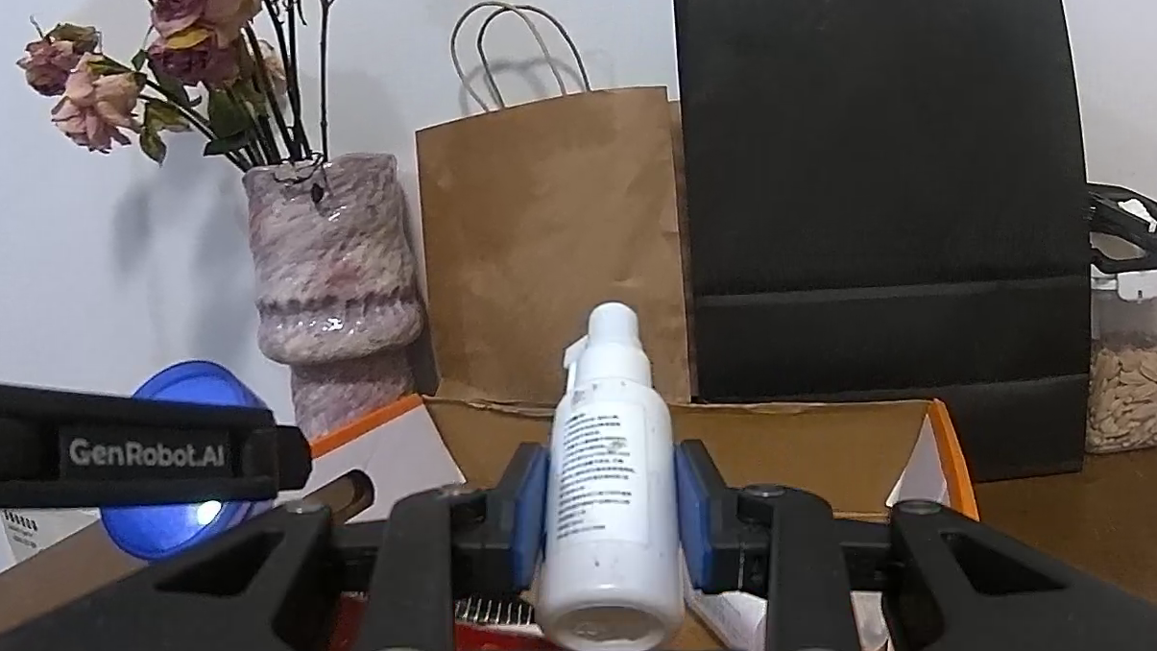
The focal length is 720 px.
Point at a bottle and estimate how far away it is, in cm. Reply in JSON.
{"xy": [611, 578], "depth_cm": 10.6}
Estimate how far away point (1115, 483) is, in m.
0.342
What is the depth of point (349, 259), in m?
0.475
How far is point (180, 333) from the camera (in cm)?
66.3
